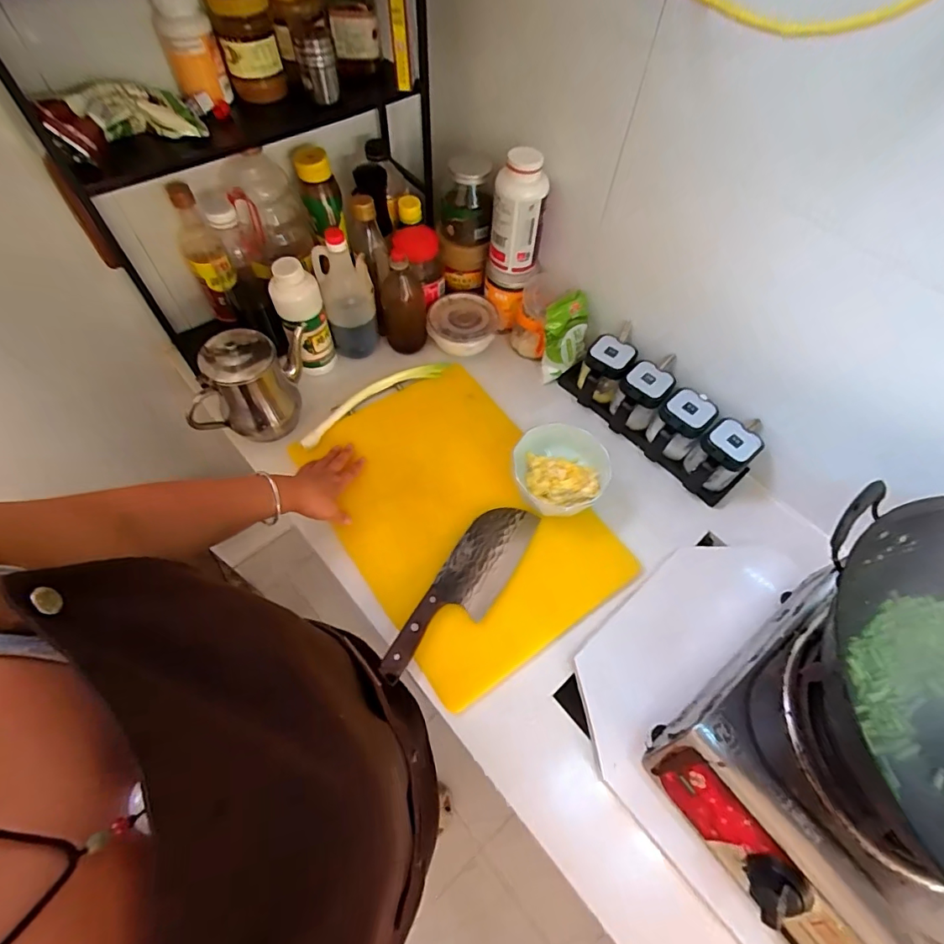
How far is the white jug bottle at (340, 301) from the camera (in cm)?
79.3
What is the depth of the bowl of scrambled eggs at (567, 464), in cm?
73.0
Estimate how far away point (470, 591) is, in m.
0.644
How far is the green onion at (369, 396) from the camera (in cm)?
81.7
